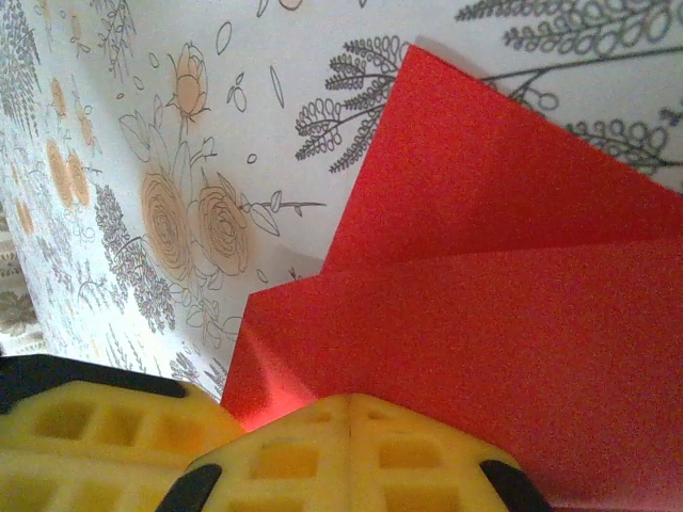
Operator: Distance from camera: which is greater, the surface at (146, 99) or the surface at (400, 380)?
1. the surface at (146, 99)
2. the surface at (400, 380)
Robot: 1. the surface at (146, 99)
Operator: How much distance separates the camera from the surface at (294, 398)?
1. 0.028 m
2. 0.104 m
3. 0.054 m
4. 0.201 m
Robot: 2. 0.104 m
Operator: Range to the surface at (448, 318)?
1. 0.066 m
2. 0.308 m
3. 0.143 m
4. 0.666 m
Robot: 1. 0.066 m
